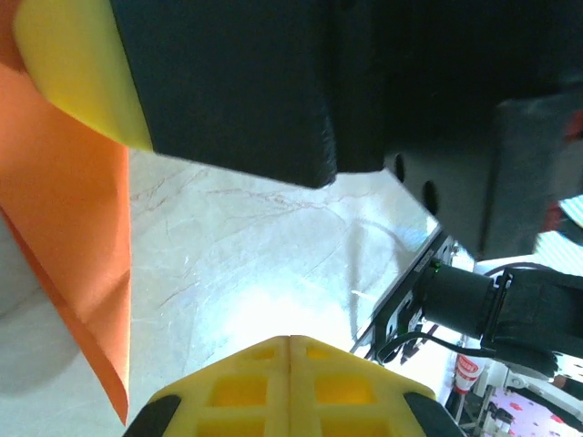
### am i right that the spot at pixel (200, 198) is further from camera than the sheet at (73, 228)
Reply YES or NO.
YES.

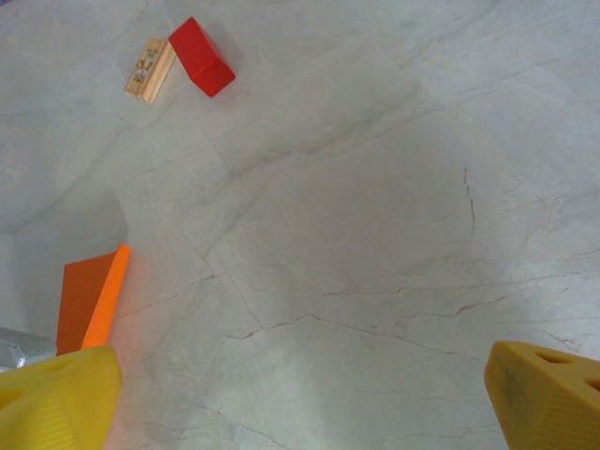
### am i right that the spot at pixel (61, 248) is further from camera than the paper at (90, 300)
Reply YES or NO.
YES.

